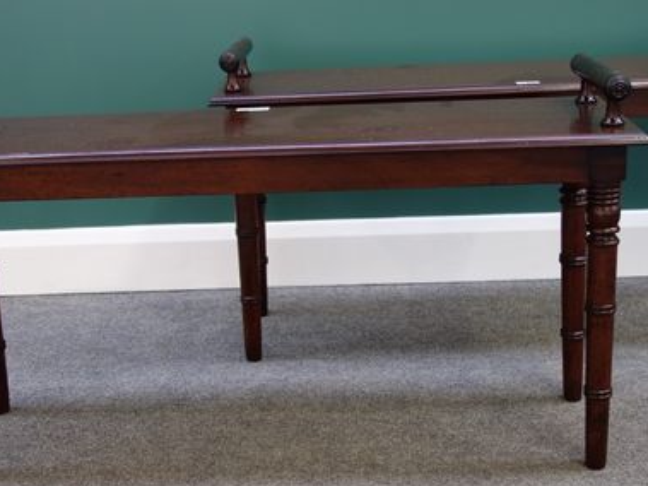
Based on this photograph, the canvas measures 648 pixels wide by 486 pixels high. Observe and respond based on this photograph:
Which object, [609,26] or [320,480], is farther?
[609,26]

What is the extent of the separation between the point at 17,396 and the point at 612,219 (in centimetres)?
153

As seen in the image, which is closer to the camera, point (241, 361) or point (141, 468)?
point (141, 468)

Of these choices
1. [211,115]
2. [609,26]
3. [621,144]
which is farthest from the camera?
[609,26]

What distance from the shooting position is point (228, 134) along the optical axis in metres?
2.28

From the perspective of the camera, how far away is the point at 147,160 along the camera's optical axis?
7.06ft

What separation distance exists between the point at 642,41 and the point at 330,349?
1279 mm

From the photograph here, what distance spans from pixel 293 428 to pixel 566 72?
44.9 inches

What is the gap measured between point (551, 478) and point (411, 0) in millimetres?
1565

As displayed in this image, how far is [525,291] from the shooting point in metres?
3.39

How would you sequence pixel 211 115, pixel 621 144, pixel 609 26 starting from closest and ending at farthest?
1. pixel 621 144
2. pixel 211 115
3. pixel 609 26

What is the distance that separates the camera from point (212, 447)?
8.18 ft

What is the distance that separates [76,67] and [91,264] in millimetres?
602

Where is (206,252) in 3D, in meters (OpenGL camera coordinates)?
(-0.36, -0.03, -3.50)

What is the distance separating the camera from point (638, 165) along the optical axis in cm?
339

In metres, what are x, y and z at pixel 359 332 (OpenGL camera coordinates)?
(0.10, -0.25, -3.14)

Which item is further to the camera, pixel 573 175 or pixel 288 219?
pixel 288 219

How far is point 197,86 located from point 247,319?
0.82 m

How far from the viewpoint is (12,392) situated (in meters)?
2.85

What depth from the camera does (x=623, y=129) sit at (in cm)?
210

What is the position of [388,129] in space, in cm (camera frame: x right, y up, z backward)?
(13, 23, -226)

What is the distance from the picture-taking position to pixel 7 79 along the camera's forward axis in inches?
134

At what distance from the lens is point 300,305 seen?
3.38m
